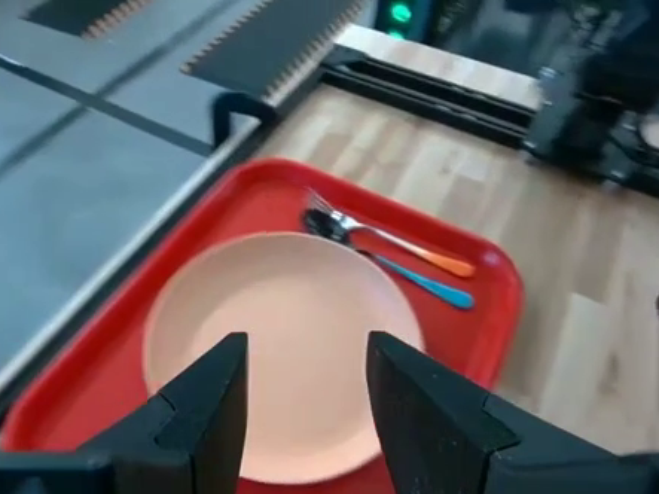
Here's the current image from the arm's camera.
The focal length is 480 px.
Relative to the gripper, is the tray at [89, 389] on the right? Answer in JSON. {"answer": false}
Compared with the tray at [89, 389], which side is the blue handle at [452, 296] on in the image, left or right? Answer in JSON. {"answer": "right"}
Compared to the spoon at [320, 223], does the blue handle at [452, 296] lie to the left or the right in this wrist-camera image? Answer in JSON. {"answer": "right"}
